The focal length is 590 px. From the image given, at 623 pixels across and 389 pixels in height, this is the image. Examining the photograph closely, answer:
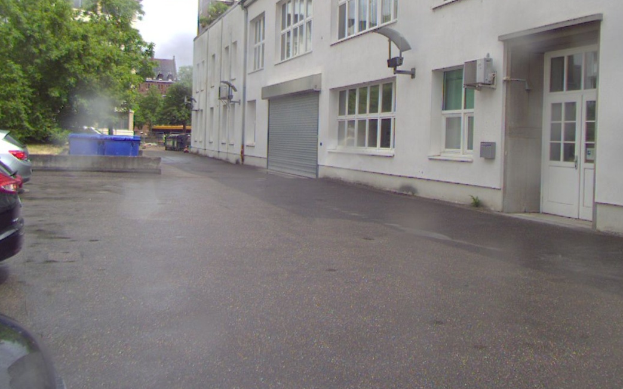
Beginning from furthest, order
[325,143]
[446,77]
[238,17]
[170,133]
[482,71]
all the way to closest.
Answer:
[170,133]
[238,17]
[325,143]
[446,77]
[482,71]

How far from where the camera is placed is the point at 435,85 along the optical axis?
14949 mm

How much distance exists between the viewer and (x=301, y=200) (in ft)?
42.6

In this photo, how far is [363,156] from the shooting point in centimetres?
1828

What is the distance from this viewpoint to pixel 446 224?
10420mm

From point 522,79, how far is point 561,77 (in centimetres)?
72

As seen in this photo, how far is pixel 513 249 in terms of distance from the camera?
1272cm

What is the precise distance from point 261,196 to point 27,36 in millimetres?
17333

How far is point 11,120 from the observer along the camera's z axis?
84.7 feet

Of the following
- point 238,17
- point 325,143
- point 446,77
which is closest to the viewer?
point 446,77

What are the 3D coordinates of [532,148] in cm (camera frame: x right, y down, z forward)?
(459, -95, 1261)

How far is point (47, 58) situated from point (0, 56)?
2.07 meters

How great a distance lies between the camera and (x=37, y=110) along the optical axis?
25.5 m

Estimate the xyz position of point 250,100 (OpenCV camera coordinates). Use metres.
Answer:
(-3.32, -4.90, 31.39)

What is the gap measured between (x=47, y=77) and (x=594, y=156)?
2321 centimetres

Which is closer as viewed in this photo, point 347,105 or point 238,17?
point 347,105

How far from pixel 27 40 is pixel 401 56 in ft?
58.0

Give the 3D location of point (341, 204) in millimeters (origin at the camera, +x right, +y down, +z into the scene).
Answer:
(626, 191, 12867)

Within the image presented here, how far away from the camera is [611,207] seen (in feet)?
33.0

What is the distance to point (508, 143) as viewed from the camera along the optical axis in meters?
12.5

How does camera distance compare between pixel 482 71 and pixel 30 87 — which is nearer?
pixel 482 71

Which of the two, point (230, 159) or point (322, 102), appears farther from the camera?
point (230, 159)

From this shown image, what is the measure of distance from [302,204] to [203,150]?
96.8 ft
